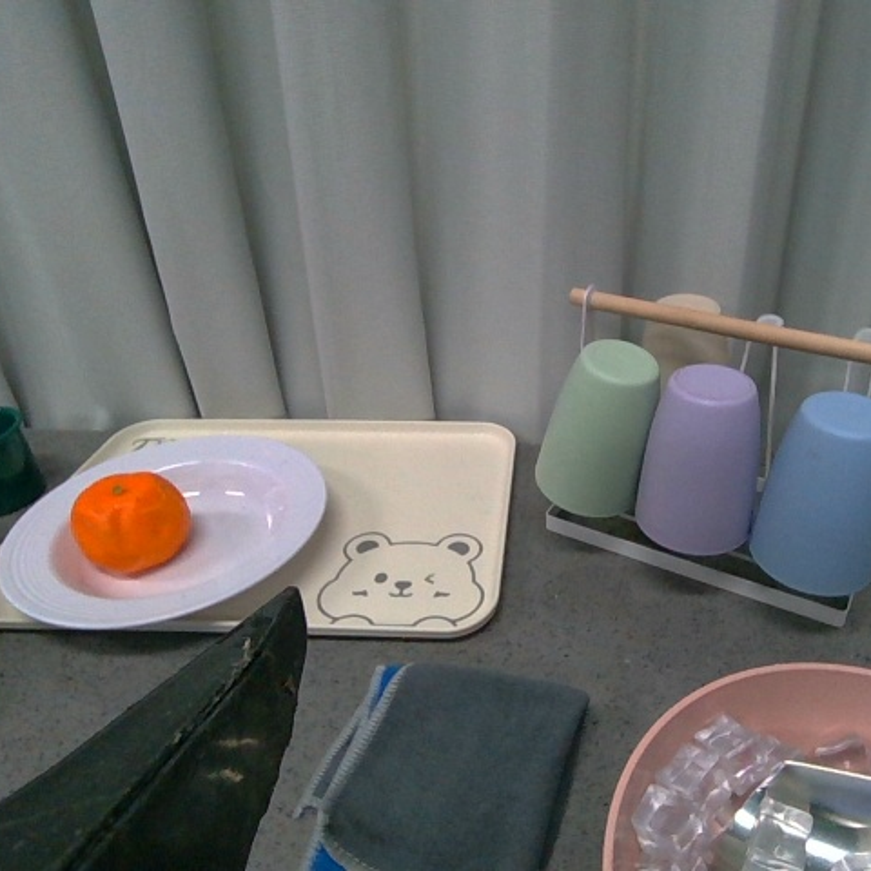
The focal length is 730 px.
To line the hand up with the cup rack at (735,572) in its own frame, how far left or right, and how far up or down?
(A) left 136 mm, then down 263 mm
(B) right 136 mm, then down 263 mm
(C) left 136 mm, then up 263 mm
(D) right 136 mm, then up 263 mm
(B)

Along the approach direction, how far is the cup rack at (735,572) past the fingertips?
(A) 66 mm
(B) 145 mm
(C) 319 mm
(C)

